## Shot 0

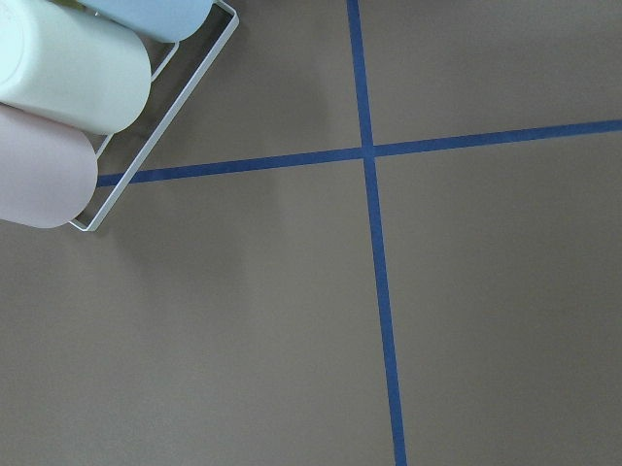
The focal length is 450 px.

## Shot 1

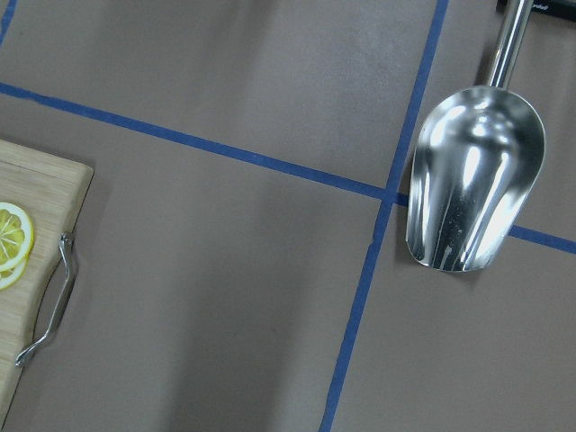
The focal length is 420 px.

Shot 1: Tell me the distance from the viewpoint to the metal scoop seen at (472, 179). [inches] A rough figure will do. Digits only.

13

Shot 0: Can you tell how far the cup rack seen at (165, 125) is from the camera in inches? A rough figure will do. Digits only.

15

